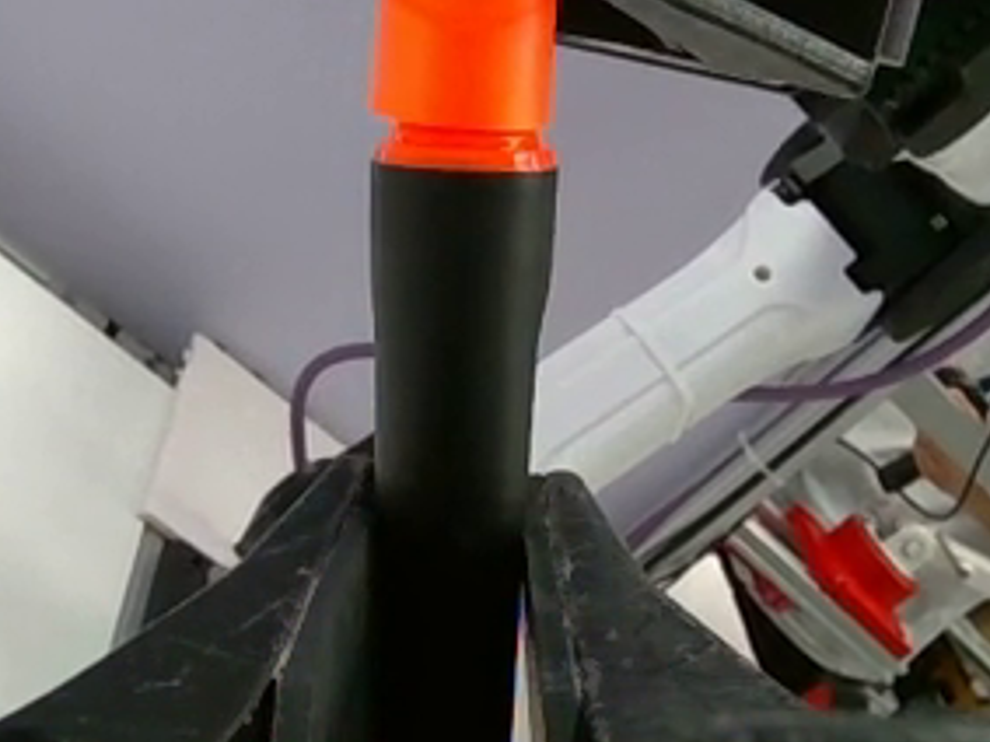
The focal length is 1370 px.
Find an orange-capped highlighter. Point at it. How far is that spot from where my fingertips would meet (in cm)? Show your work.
Where the fingertips would meet: pixel (456, 488), depth ≈ 14.9 cm
Orange-capped highlighter: pixel (467, 29), depth ≈ 11.4 cm
Forward = object depth - fingertip depth = 11.4 - 14.9 = -3.5 cm
Right of the fingertips ≈ 0.2 cm
Down from the fingertips ≈ -4.2 cm
Total distance = √(forward² + right² + down²) = √((-3.5)² + 0.2² + (-4.2)²) = 5.5 cm
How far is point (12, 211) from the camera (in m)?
0.76
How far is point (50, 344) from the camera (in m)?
0.68
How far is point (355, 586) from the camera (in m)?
0.10
